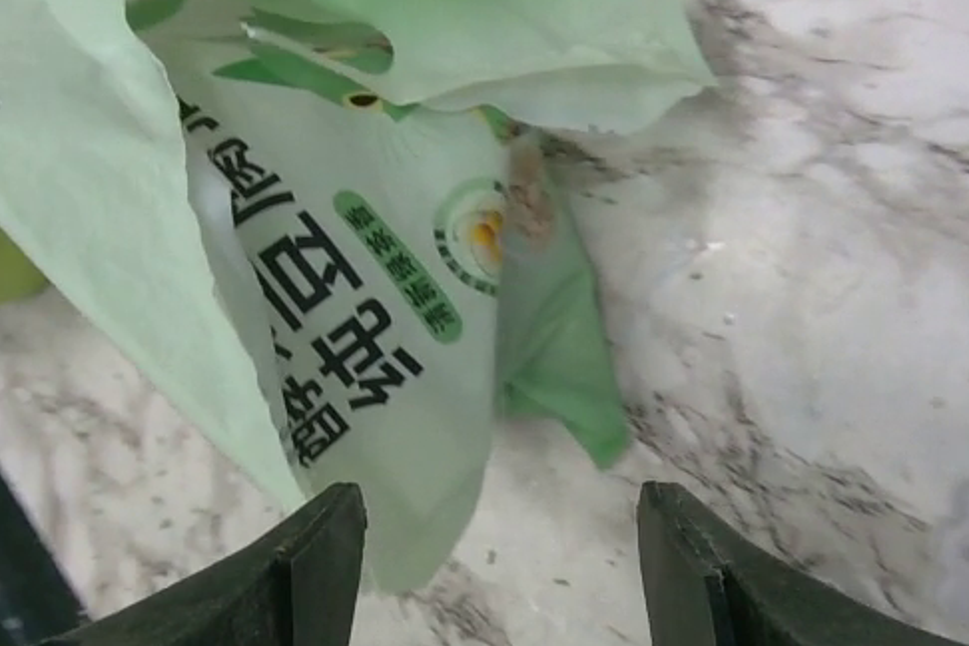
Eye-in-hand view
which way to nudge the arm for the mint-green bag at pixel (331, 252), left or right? left
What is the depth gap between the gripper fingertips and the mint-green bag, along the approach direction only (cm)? 9.6 cm
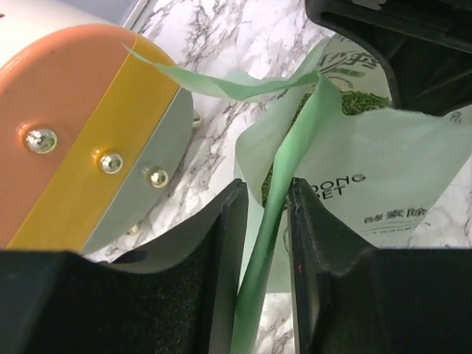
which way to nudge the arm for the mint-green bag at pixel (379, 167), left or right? right
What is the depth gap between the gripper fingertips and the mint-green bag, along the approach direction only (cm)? 3.3 cm
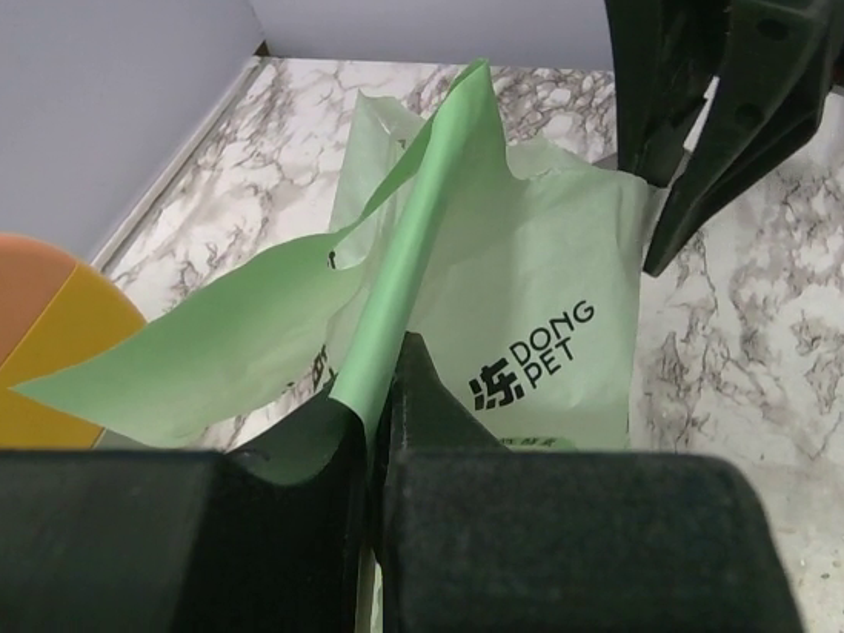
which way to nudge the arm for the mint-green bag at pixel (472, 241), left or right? right
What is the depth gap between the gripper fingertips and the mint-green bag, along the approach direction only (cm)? 3.5 cm
